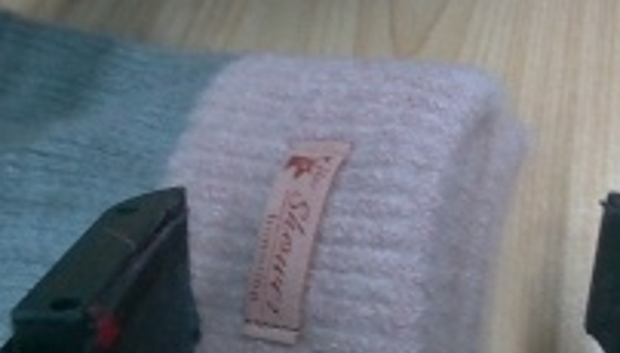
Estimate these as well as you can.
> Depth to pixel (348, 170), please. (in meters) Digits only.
0.111
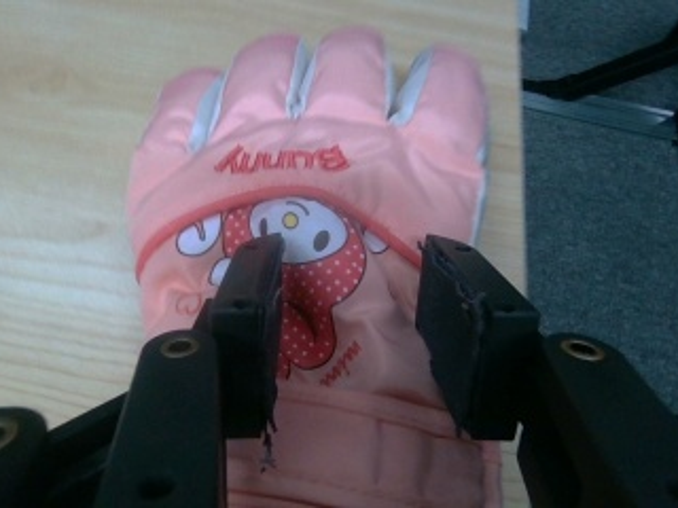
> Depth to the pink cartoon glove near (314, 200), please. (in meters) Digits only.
0.103
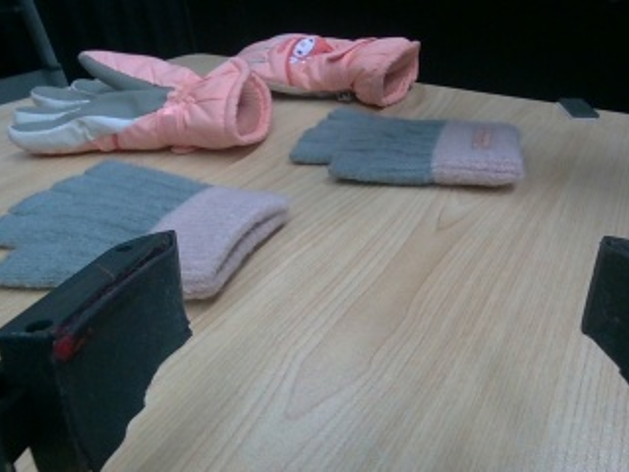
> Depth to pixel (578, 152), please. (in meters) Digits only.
0.293
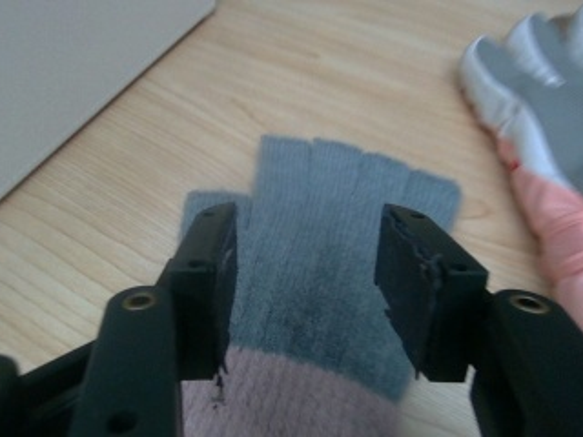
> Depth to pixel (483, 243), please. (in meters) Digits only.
0.177
